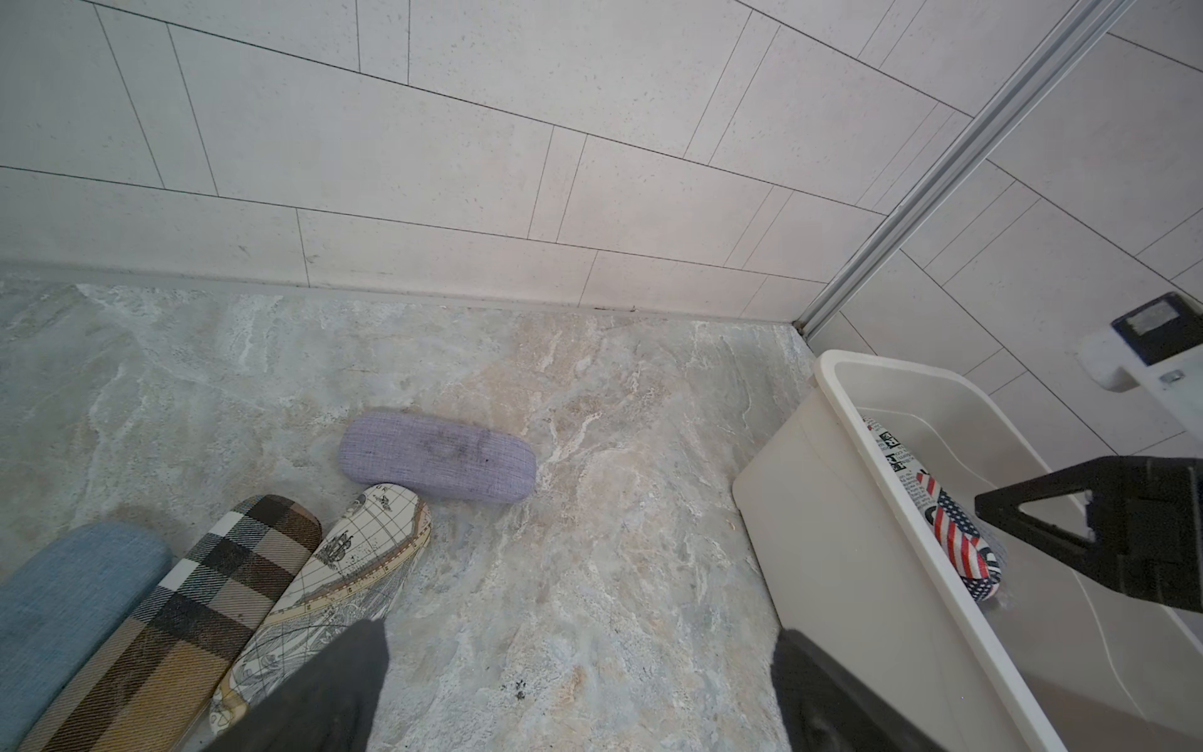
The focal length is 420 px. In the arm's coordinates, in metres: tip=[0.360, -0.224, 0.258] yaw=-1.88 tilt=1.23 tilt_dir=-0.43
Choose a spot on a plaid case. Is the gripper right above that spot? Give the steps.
Plaid case: at (189, 605)
Where the gripper would land: (457, 745)
Offset right in the image ≈ -0.163 m
Offset up in the image ≈ 0.051 m
Image right, in the arm's axes = (cos(yaw), sin(yaw)) = (cos(-1.88), sin(-1.88)) = (-0.304, -0.953)
Image up, in the arm's axes = (-sin(yaw), cos(yaw)) = (0.953, -0.304)
Move = offset right × image right + offset up × image up = -0.163 × (-0.304, -0.953) + 0.051 × (0.953, -0.304) = (0.098, 0.140) m
Target = tip + move = (0.360, -0.224) + (0.098, 0.140) = (0.458, -0.084) m
Distance to move = √(0.098² + 0.140²) = 0.171 m
Lined up (within 0.02 m)? 0.171 ≥ 0.02, so no
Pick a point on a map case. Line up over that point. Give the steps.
Map case: at (338, 586)
Where the gripper would land: (457, 745)
Offset right in the image ≈ -0.091 m
Offset up in the image ≈ 0.069 m
Image right, in the arm's axes = (cos(yaw), sin(yaw)) = (cos(-1.88), sin(-1.88)) = (-0.304, -0.953)
Image up, in the arm's axes = (-sin(yaw), cos(yaw)) = (0.953, -0.304)
Move = offset right × image right + offset up × image up = -0.091 × (-0.304, -0.953) + 0.069 × (0.953, -0.304) = (0.093, 0.066) m
Target = tip + move = (0.360, -0.224) + (0.093, 0.066) = (0.453, -0.158) m
Distance to move = √(0.093² + 0.066²) = 0.114 m
Lined up to begin with (within 0.02 m)? 0.114 ≥ 0.02, so no
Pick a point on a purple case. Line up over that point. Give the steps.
Purple case: at (436, 458)
Where the gripper would land: (457, 745)
Offset right in the image ≈ -0.055 m
Offset up in the image ≈ 0.168 m
Image right, in the arm's axes = (cos(yaw), sin(yaw)) = (cos(-1.88), sin(-1.88)) = (-0.304, -0.953)
Image up, in the arm's axes = (-sin(yaw), cos(yaw)) = (0.953, -0.304)
Move = offset right × image right + offset up × image up = -0.055 × (-0.304, -0.953) + 0.168 × (0.953, -0.304) = (0.177, 0.001) m
Target = tip + move = (0.360, -0.224) + (0.177, 0.001) = (0.537, -0.223) m
Distance to move = √(0.177² + 0.001²) = 0.177 m
Lined up to begin with (within 0.02 m)? 0.177 ≥ 0.02, so no
